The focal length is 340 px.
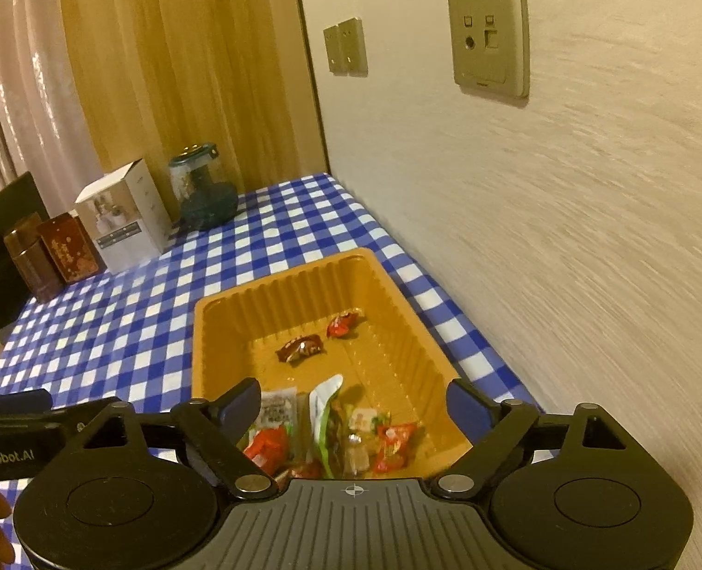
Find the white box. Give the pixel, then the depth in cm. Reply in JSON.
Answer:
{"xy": [123, 216], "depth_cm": 56.0}

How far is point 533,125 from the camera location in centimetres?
20.2

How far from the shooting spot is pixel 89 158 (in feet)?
3.979

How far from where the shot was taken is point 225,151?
2.315 feet

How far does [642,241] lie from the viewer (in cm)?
14.6

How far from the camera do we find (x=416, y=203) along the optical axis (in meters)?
0.433

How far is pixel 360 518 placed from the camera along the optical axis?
0.047 m

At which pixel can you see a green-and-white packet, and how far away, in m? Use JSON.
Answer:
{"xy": [325, 411], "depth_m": 0.287}

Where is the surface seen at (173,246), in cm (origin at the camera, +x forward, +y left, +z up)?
(65.5, 37.0, 8.3)

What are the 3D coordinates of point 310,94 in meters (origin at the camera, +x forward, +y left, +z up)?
(0.696, 0.092, 0.431)

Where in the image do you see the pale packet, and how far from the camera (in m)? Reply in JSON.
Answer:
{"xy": [277, 409], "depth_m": 0.303}

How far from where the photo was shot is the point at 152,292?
1.766ft

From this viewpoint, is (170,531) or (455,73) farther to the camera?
(455,73)

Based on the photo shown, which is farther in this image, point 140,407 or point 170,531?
point 140,407

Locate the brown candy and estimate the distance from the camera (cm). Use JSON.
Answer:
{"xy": [301, 348], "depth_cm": 37.3}

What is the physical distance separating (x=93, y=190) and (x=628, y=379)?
817 millimetres

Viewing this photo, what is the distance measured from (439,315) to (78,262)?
29.45 inches

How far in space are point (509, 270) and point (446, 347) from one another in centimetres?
11.4

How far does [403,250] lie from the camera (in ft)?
1.650

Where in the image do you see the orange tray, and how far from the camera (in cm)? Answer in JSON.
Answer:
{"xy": [225, 351], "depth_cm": 36.3}

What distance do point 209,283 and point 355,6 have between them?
0.478 meters

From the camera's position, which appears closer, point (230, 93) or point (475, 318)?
point (475, 318)

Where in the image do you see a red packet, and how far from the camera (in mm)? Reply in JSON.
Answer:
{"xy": [266, 448], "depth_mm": 227}
